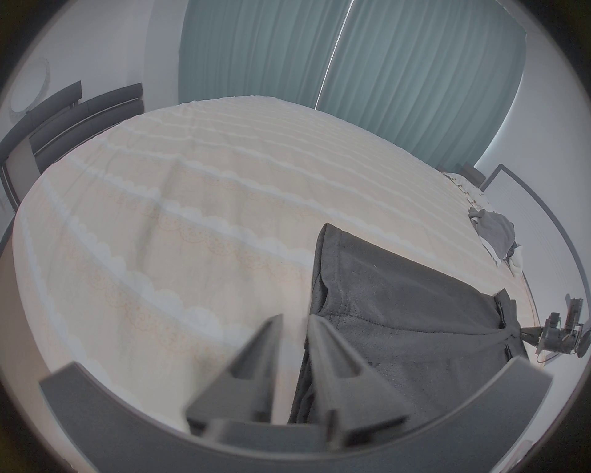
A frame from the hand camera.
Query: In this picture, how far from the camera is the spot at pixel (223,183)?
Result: Looks like 17.2 cm.
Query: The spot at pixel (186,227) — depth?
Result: It's roughly 12.5 cm from the lens.
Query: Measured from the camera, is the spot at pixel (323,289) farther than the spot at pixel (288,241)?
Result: no
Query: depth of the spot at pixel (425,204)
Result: Its depth is about 32.4 cm.
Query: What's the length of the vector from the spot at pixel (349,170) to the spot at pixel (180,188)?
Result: About 28.3 cm apart.
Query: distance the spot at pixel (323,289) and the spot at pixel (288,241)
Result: I get 5.5 cm.
